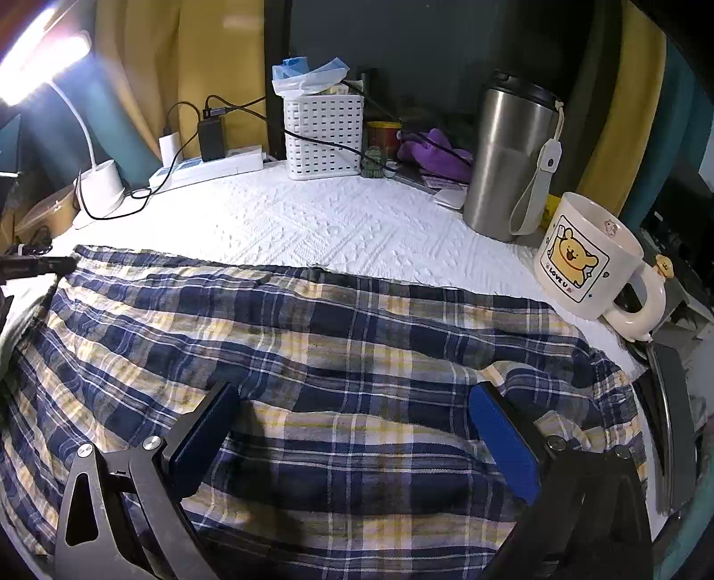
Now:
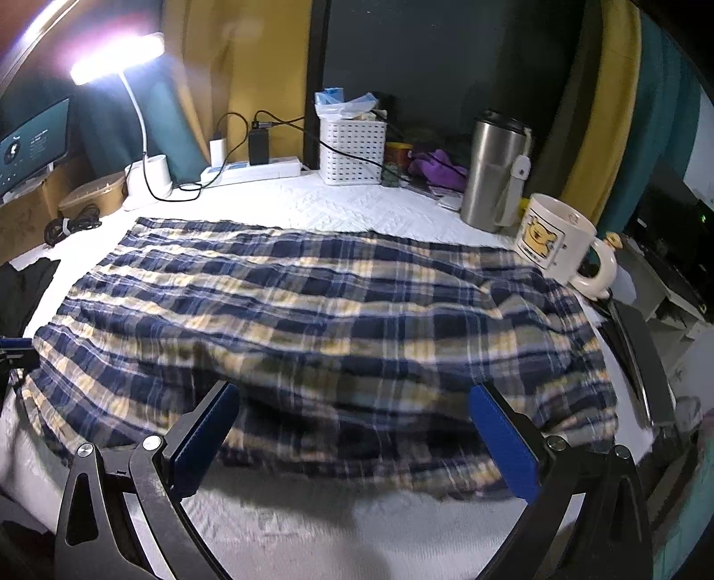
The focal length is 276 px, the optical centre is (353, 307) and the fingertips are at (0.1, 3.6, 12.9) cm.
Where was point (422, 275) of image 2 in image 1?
[391, 364]
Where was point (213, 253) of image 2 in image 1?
[119, 306]
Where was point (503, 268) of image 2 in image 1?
[529, 335]
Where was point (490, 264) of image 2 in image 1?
[509, 327]
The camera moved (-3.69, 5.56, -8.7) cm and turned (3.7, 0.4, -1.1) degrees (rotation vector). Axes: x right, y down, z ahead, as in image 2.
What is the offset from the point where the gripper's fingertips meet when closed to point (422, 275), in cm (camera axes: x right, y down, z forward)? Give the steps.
Match in image 1: (391, 364)
Lens distortion: small
Corrected for the turn = (391, 364) rotated by (-3.7, -0.4, 1.1) degrees = (388, 384)
Shift in y = 384 - 275 = 109 px
Pixels from centre = 384 - 307 = 77 px
Depth = (focal length * move down - pixels from centre * move ahead) / shift = (276 * 5.56 - 77 * (-8.7)) / 109 = (1534.56 - (-669.9)) / 109 = 2204.46 / 109 = 20.2 cm
Right of the camera ~ 5.2 cm
Down from the camera ~ -2.4 cm
From the fingertips = (right, down, depth) - fingertips = (5.2, -2.4, 20.2) - (0.1, 3.6, 12.9) = (5.1, -6.0, 7.3) cm
Between the fingers? no
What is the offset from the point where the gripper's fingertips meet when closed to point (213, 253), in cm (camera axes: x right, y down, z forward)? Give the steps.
Match in image 1: (119, 306)
Lens distortion: too large to triangulate
Depth by eye ~ 23.2 cm
Right of the camera ~ -13.2 cm
Down from the camera ~ -5.0 cm
From the fingertips = (right, down, depth) - fingertips = (-13.2, -5.0, 23.2) - (0.1, 3.6, 12.9) = (-13.3, -8.6, 10.3) cm
Between the fingers? no
